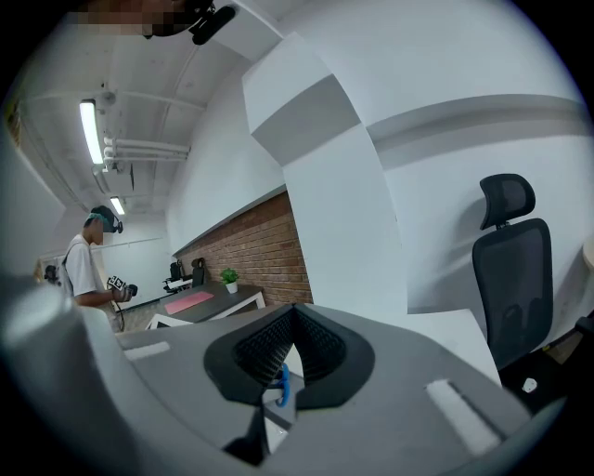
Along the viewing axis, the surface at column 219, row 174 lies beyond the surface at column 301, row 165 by 21.2 inches.
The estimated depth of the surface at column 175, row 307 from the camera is 37.5 inches.
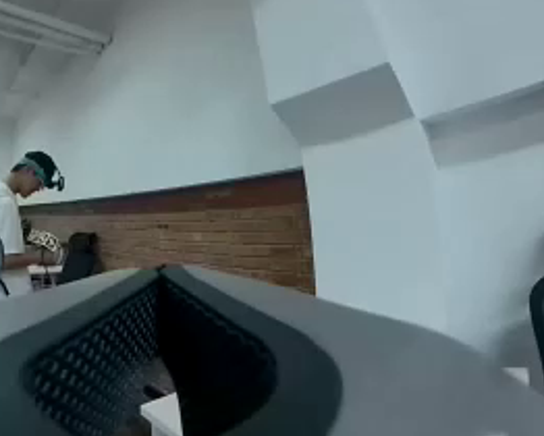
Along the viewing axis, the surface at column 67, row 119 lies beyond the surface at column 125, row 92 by 28.6 inches.
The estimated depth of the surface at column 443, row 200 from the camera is 42.7 inches.
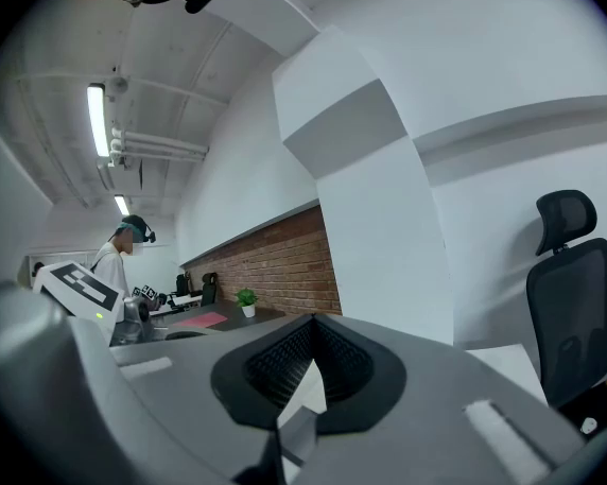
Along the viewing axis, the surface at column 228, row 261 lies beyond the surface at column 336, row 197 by 49.2 inches.
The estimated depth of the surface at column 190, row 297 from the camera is 95.7 inches.
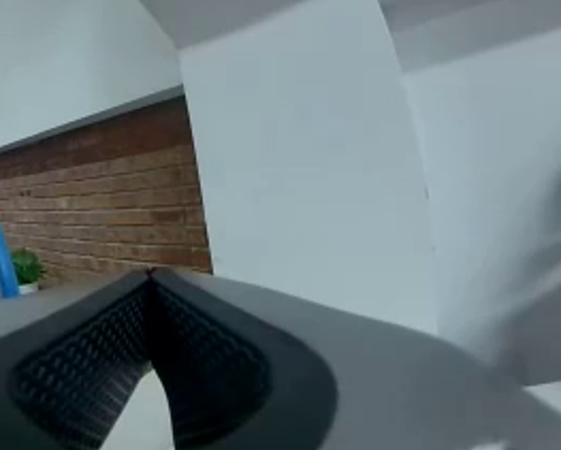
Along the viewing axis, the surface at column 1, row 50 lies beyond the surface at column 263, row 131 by 12.1 inches.
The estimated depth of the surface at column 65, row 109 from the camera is 32.3 inches.
